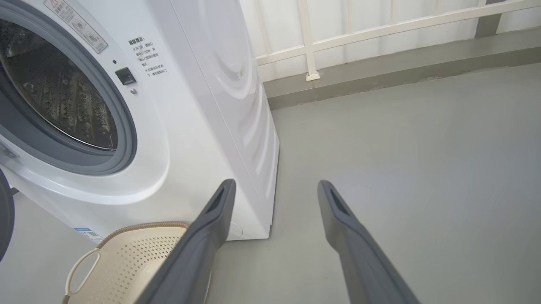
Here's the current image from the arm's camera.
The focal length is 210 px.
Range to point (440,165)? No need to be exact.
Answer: approximately 0.52 m
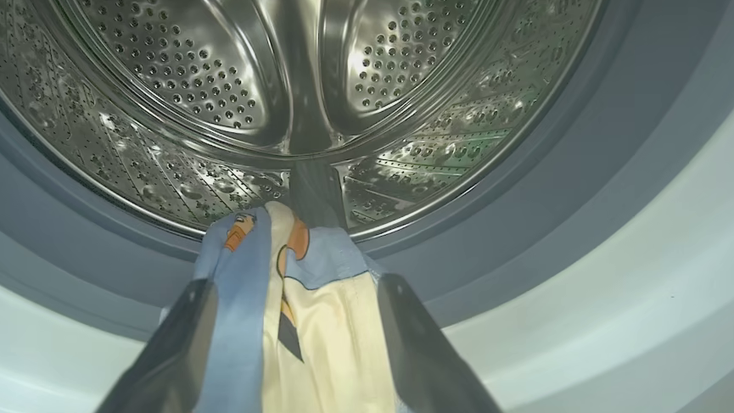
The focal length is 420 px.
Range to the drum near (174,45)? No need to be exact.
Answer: approximately 0.48 m
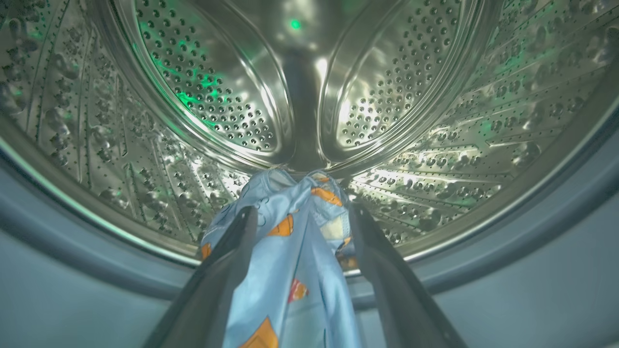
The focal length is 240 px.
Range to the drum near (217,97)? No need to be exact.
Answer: approximately 0.41 m
